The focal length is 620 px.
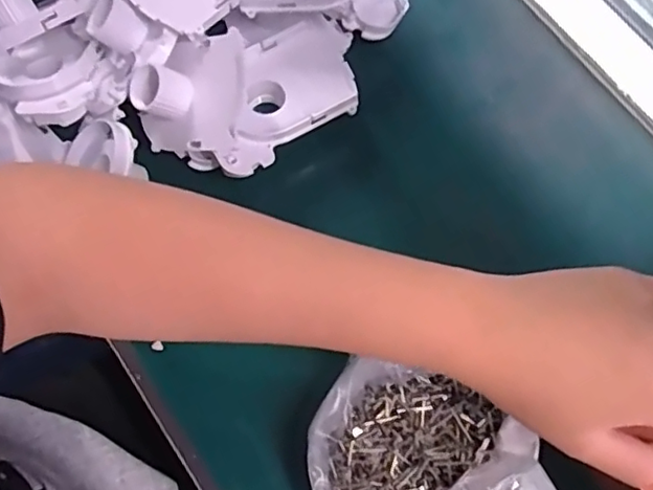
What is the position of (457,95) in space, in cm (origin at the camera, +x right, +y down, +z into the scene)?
(8.5, -9.6, 40.8)

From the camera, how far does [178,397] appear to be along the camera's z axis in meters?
0.35

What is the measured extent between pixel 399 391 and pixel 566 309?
106 mm

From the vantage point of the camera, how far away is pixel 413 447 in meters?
0.32

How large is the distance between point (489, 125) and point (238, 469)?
0.867 ft

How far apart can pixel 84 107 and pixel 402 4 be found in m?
0.21

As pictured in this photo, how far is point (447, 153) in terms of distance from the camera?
405mm

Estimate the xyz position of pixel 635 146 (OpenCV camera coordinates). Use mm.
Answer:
(200, -64, 412)

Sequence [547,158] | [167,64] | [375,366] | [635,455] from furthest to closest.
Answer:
[547,158] → [167,64] → [375,366] → [635,455]

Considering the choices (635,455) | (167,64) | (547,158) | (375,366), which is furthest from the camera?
(547,158)

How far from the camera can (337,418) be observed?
1.052 ft

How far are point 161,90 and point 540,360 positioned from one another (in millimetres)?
243

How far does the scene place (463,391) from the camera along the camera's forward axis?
326 mm

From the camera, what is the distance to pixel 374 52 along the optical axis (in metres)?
0.40

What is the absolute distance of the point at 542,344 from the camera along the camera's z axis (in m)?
0.25

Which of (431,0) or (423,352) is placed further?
(431,0)

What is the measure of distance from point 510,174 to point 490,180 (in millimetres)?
14

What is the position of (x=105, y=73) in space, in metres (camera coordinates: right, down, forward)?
(-0.136, -0.105, 0.379)

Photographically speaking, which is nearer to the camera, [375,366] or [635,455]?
[635,455]

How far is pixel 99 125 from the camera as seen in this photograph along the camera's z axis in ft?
1.21

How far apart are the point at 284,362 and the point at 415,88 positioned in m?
0.19

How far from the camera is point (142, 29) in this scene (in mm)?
366
